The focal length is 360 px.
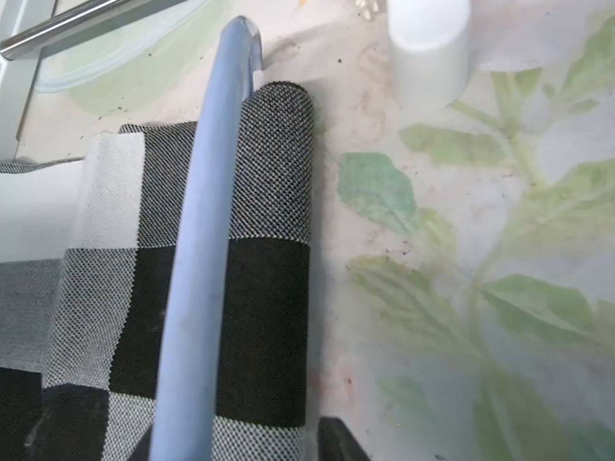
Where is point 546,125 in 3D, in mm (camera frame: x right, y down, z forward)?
(100, -43, 182)

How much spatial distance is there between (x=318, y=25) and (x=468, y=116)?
0.11 m

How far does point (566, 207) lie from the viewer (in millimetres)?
171

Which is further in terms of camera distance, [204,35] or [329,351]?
[204,35]

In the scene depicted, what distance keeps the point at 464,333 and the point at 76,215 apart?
0.23 meters

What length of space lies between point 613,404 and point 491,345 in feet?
0.12

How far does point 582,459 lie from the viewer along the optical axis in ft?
0.48

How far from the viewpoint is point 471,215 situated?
0.587 feet

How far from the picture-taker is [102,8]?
26.1cm

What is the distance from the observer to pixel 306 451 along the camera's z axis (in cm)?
16.8

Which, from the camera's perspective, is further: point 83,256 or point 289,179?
point 83,256

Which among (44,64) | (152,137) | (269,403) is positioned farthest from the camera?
(44,64)

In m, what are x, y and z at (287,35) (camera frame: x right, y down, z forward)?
(-0.015, -0.119, 0.240)

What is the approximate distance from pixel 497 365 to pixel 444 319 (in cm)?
2.3

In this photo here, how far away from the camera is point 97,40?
30.7 centimetres

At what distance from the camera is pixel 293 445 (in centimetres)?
15.5

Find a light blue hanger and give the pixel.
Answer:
(195, 283)

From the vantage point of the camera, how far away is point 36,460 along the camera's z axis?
181 mm
